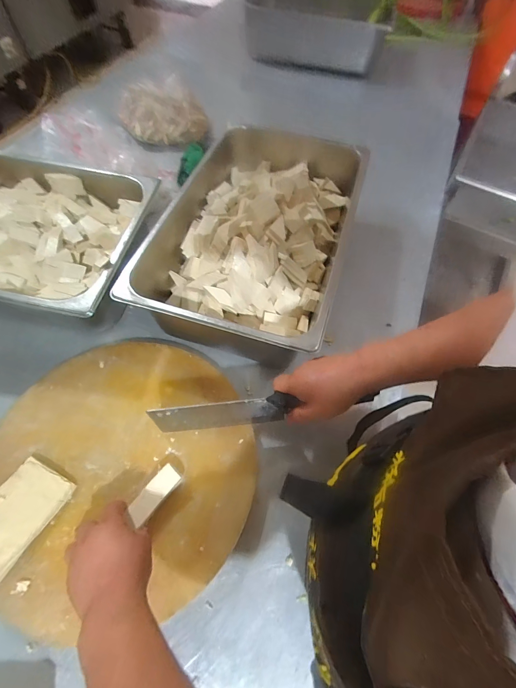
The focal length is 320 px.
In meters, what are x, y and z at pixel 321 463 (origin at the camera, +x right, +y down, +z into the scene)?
(0.099, 0.187, 0.499)

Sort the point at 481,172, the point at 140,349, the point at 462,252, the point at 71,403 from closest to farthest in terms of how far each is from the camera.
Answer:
the point at 71,403, the point at 140,349, the point at 481,172, the point at 462,252

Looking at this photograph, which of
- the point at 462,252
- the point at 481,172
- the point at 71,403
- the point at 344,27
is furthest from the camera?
the point at 462,252

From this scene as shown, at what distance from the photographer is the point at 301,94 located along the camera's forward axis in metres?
1.21

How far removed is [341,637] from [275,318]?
1.341ft

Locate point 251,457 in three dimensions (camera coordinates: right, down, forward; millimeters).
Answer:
(-9, 167, 473)

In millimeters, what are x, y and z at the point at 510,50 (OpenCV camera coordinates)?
(1181, -1372, 1501)

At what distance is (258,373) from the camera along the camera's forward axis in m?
0.57

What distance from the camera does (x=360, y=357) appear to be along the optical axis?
389mm

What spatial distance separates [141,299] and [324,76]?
121.0 centimetres

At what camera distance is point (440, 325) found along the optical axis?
0.37 meters

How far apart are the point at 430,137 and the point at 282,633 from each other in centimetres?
169.4

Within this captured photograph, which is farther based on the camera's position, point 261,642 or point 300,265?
point 300,265

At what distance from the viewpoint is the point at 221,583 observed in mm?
423

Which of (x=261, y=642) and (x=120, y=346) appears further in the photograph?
(x=120, y=346)

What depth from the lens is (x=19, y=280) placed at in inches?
20.38

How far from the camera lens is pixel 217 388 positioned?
535 mm

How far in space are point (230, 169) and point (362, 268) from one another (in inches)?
15.40

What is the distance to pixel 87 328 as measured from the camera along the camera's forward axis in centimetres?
60.4

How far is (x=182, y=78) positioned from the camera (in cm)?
116.3

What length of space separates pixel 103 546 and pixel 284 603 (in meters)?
0.24

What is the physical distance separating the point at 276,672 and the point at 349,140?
175.8cm

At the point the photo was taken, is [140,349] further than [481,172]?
No
